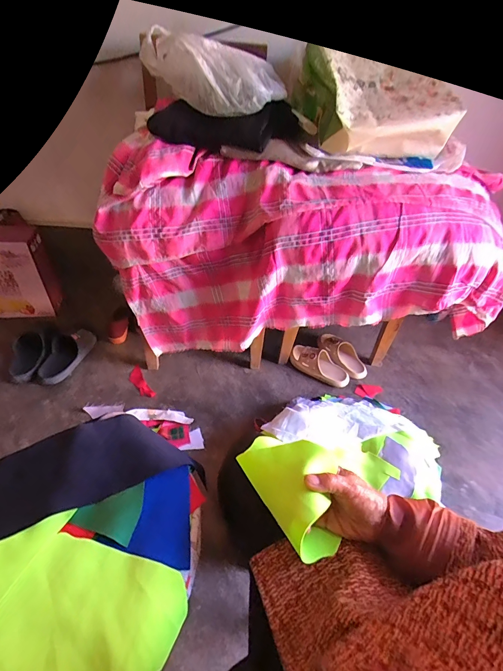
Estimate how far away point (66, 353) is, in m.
1.037
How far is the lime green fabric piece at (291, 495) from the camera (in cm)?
39.7
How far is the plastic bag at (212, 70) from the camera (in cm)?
76.4
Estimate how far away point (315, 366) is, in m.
1.115
